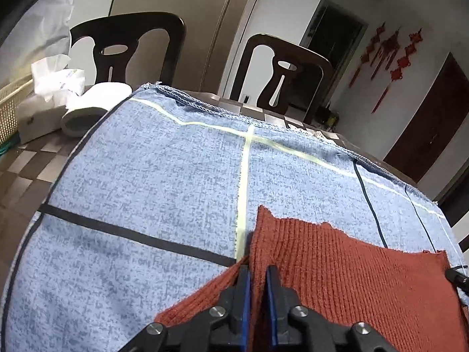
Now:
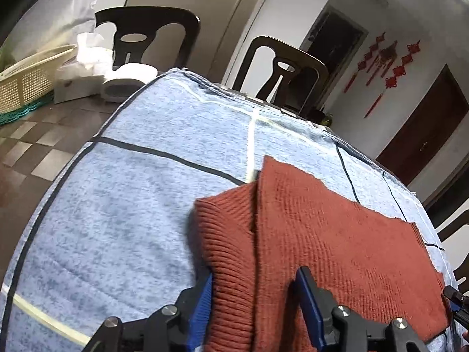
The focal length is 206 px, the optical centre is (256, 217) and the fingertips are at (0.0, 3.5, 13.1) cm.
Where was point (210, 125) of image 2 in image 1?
[187, 161]
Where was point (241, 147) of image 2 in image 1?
[228, 194]
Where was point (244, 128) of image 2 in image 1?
[236, 157]
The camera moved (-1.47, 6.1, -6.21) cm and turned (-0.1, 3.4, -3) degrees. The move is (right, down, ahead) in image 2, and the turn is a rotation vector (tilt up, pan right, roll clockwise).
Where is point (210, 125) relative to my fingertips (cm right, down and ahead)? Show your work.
In image 1: (187, 161)
Lens distortion: large, but it mostly cancels out here
With the camera's turn undone = (187, 161) rotated by (0.1, -3.4, 3) degrees = (176, 155)
Shift in x = 176 − 210 = -34 px
Pixels from centre = 176 − 256 = -80 px
Depth = (focal length × move right − pixels from centre × move ahead) / shift = (206 × (-1.47) − (-80) × (-6.21)) / (-34) = (-302.82 − 496.8) / (-34) = -799.62 / (-34) = 23.5 cm
Right of the camera ≈ -5.7 cm
Down from the camera ≈ -11.6 cm
Offset = (right, down, depth) − fingertips = (-5.7, -11.6, 23.5) − (0.0, 3.5, 13.1) = (-5.7, -15.1, 10.4) cm
Is that point where the fingertips would close? no
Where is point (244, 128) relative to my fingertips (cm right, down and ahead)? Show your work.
In image 1: (236, 157)
Lens distortion: too large to triangulate
Depth ≈ 26.8 cm
Right of the camera ≈ -1.6 cm
Down from the camera ≈ -12.5 cm
Offset = (right, down, depth) − fingertips = (-1.6, -12.5, 26.8) − (0.0, 3.5, 13.1) = (-1.6, -16.0, 13.7) cm
Is that point where the fingertips would close? no
